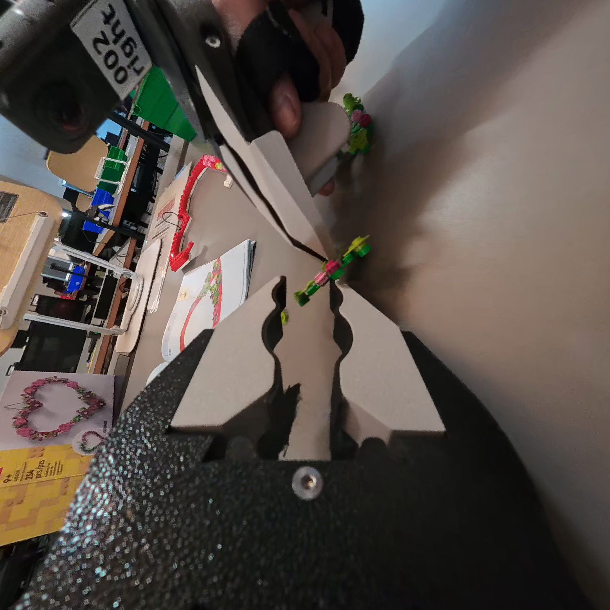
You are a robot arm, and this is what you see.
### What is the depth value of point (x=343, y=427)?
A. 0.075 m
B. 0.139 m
A

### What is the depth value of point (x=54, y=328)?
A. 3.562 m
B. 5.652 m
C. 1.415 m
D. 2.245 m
D

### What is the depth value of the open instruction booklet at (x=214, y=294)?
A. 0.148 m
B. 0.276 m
B

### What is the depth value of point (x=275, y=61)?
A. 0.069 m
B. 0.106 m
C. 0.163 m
B

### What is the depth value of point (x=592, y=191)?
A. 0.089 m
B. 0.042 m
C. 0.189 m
A

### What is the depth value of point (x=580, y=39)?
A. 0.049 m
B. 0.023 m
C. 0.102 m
C

